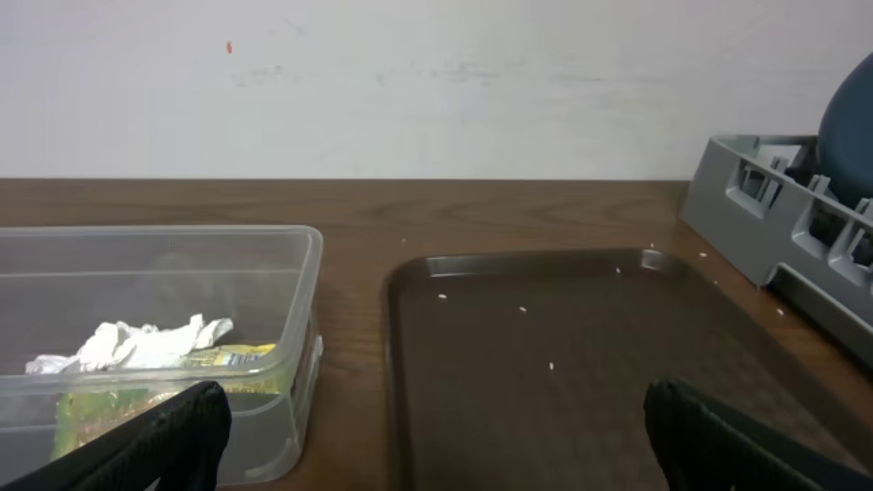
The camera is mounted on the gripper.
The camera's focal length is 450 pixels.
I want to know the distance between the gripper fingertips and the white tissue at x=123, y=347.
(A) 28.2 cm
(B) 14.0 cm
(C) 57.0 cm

A

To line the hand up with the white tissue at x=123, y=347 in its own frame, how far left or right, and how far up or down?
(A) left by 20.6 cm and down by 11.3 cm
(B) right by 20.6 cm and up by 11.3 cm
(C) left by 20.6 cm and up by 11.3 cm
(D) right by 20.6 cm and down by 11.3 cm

A

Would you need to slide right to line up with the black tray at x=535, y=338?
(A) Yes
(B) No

A

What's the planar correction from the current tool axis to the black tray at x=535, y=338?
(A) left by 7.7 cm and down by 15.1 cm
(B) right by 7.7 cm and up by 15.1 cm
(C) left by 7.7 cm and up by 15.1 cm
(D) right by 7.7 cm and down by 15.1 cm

D

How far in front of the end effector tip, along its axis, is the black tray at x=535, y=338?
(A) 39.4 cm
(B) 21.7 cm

B

